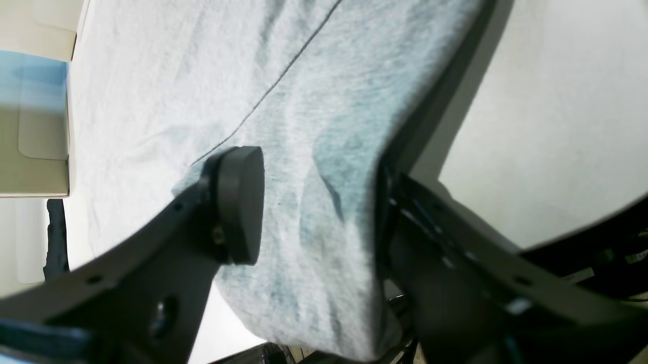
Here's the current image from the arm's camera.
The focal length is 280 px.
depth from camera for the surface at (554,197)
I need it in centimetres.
7.9

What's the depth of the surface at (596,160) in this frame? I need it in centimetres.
7.3

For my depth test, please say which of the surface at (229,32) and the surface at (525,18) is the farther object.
surface at (229,32)

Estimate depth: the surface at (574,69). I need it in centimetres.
7.5

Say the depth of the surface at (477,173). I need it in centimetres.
9.1

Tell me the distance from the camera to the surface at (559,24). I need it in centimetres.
7.7

